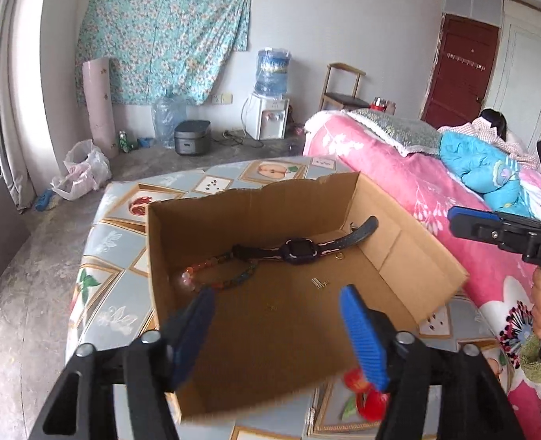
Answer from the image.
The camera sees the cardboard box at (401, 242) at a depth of 286 millimeters.
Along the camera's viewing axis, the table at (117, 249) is 321 millimeters out.
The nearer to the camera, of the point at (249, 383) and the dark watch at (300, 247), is the point at (249, 383).
